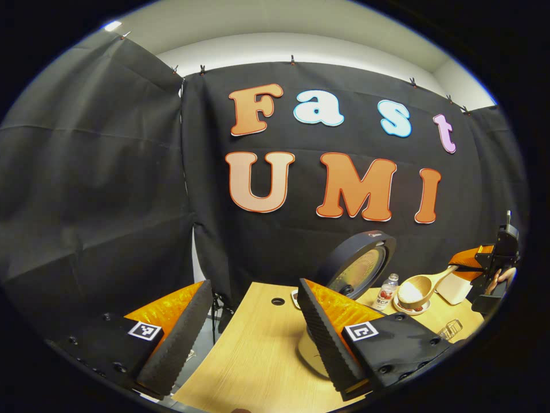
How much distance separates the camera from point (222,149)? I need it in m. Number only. 0.861
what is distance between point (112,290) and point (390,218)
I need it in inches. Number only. 45.8
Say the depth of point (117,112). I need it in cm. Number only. 39.4
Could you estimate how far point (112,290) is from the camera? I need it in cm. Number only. 35.5
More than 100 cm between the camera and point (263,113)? no
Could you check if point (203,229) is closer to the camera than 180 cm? yes
